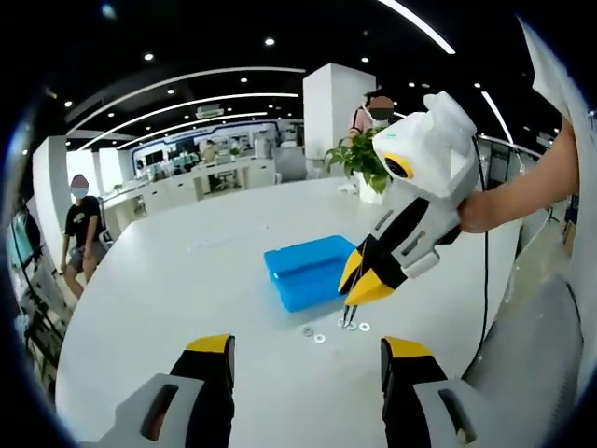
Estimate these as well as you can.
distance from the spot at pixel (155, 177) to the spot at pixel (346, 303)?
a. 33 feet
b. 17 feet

b

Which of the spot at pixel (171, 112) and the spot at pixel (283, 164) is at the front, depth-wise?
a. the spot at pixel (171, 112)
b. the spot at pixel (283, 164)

b

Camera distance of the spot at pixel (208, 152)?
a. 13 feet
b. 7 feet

a

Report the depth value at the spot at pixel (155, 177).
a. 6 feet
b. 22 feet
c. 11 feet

c

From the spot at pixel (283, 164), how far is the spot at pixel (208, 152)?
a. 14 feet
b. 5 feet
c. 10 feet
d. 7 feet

c

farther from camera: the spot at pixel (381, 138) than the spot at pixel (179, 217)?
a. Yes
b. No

b

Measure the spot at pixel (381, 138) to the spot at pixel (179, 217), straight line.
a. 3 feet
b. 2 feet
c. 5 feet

a

